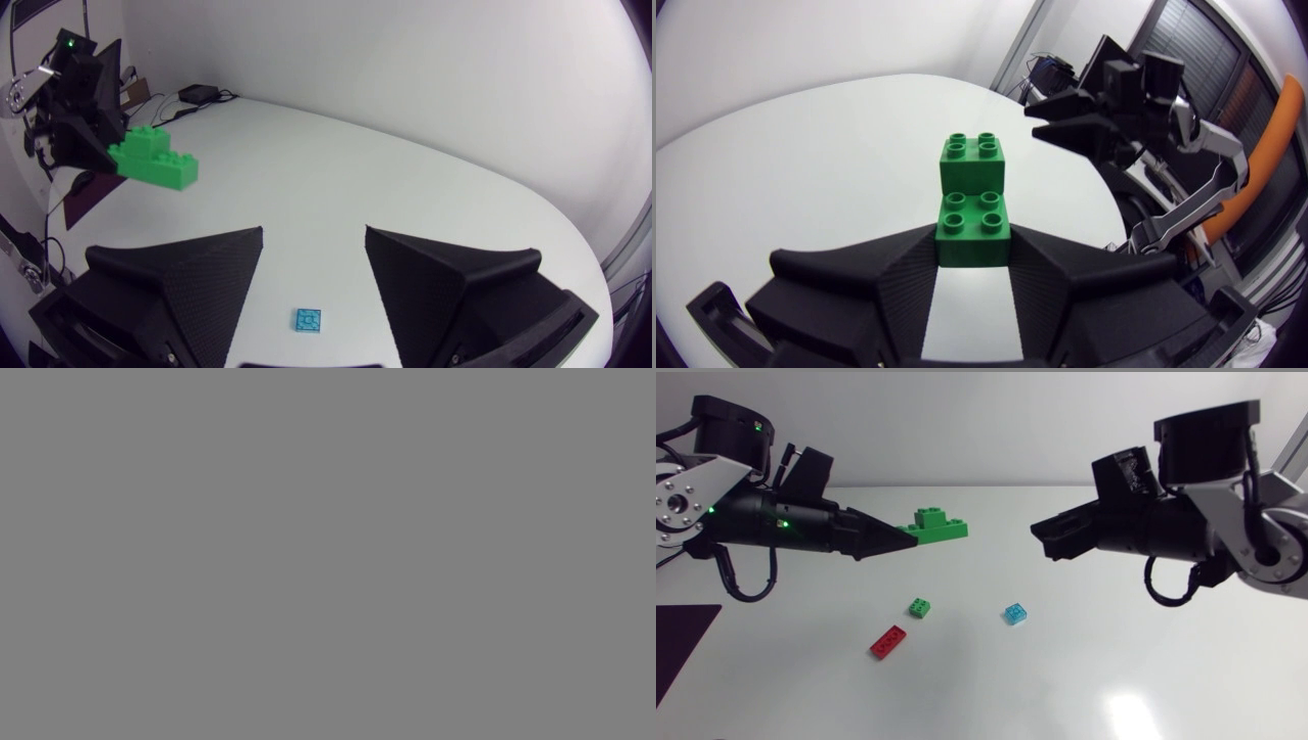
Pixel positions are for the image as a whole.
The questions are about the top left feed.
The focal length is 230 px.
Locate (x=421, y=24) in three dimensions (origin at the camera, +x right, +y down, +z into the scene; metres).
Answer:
(0.255, -0.362, 0.443)

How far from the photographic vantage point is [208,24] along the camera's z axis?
0.815 m

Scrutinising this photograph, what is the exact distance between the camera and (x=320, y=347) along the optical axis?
0.242 m

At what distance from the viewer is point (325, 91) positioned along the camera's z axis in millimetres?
724

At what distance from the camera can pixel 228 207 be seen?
0.445 metres

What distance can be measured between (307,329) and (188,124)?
802 mm

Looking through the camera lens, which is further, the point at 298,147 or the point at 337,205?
the point at 298,147

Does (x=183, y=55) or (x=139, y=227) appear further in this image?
(x=183, y=55)

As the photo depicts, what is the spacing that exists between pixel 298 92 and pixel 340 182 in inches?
17.02

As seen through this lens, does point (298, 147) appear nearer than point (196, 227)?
No

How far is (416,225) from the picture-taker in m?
0.400

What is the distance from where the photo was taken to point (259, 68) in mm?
814

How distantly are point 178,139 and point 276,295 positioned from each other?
64.6cm

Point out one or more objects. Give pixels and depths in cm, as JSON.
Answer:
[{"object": "blue brick", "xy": [307, 320], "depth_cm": 25.8}]

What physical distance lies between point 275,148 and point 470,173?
52.6 cm

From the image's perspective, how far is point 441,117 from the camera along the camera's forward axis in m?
0.559

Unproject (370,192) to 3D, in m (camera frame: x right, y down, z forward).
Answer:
(0.110, 0.043, 0.474)

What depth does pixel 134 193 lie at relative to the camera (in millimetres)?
475
